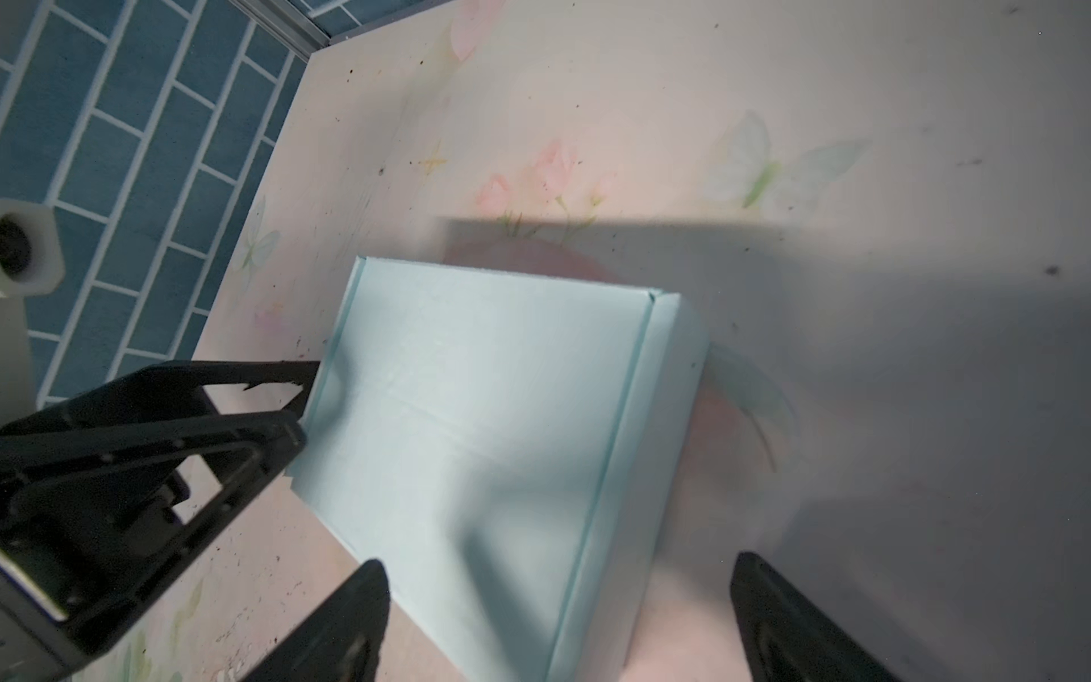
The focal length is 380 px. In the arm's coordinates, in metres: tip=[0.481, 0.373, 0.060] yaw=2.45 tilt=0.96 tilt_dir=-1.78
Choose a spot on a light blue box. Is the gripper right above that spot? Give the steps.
Light blue box: pixel (502, 403)
Spot straight below the gripper: (559, 574)
Offset right in the image ~ -0.019 m
Offset up in the image ~ 0.043 m
Image right, in the arm's axes = (cos(yaw), sin(yaw)) = (cos(2.45), sin(2.45)) = (-0.770, 0.638)
Image up, in the arm's axes = (-sin(yaw), cos(yaw)) = (-0.638, -0.770)
Move = offset right * image right + offset up * image up = -0.019 * (-0.770, 0.638) + 0.043 * (-0.638, -0.770) = (-0.013, -0.045) m
New position = tip + move = (0.481, 0.373) + (-0.013, -0.045) = (0.468, 0.328) m
Distance to move = sqrt((-0.013)**2 + (-0.045)**2) = 0.047 m
Lined up (within 0.02 m)? 0.047 >= 0.02, so no
